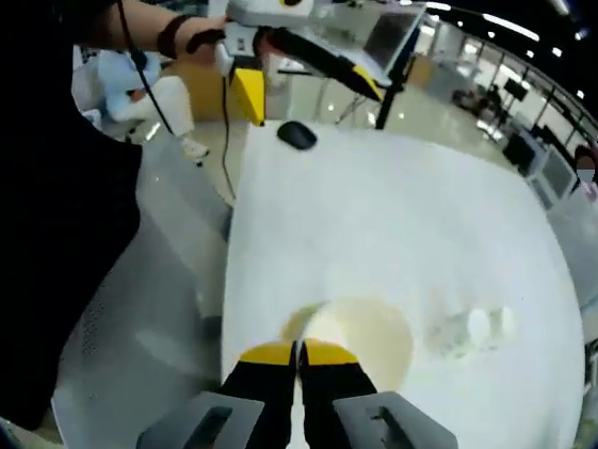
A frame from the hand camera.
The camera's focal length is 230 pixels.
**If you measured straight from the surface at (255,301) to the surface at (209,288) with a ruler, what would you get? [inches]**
~2.5 in

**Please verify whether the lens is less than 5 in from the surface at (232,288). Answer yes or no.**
no

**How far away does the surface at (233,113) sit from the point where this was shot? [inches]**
~70.4 in

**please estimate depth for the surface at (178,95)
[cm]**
~102.3 cm

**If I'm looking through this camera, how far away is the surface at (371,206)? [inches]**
~14.9 in

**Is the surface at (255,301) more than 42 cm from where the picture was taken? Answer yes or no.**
no

